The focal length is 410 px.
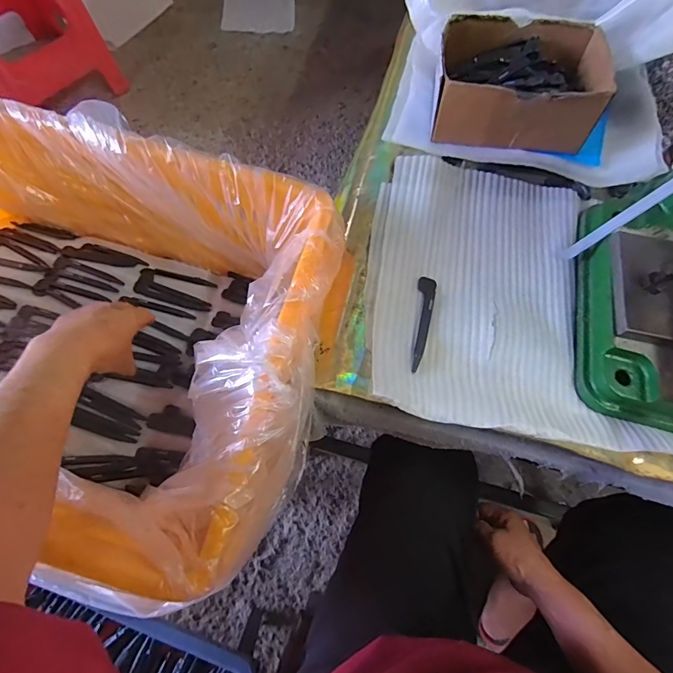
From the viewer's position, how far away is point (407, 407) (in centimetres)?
32.7

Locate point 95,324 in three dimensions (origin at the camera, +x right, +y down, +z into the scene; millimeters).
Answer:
(-212, -10, 359)

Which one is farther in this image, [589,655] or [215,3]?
[215,3]

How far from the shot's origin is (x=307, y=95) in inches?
47.40

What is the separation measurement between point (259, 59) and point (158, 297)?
104.2 cm

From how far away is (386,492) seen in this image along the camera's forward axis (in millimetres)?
430

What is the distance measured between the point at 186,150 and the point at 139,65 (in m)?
1.057

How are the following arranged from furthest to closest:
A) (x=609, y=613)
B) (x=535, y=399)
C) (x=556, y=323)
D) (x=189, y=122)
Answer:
1. (x=189, y=122)
2. (x=609, y=613)
3. (x=556, y=323)
4. (x=535, y=399)

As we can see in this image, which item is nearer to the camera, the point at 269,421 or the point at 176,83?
the point at 269,421

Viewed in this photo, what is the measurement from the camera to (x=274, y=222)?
406 mm

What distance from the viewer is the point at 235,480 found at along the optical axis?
0.284 meters

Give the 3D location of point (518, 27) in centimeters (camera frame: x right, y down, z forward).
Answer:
(19.3, -32.9, 45.2)

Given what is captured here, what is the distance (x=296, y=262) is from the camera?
356 mm

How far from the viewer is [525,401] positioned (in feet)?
1.125

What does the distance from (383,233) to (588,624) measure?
40.7cm

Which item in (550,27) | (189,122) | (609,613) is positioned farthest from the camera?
(189,122)

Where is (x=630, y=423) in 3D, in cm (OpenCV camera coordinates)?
(23.9, 7.1, 34.2)

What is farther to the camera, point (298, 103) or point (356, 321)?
point (298, 103)

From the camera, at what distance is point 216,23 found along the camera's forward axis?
4.150 ft

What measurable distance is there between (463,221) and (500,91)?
0.119m

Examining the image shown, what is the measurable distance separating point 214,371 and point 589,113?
1.382 feet

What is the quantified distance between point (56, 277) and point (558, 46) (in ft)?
2.084

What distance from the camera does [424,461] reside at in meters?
0.434
